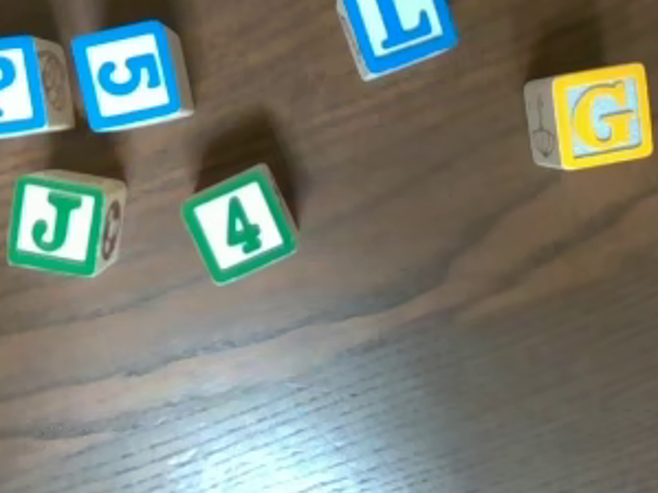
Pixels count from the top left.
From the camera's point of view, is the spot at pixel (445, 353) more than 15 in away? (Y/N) N
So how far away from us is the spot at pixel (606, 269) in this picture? The depth is 0.270 m.
